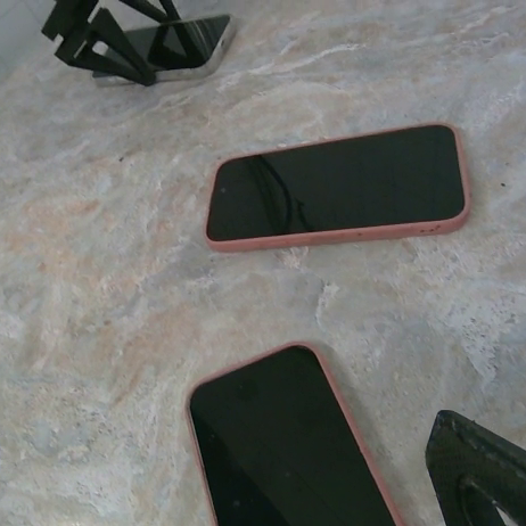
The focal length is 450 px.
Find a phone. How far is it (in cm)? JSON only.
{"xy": [294, 481], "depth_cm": 19.2}
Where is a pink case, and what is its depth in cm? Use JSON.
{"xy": [443, 227], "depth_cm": 22.7}
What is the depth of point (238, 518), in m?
0.192
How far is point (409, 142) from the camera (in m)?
0.257
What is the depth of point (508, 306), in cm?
20.1
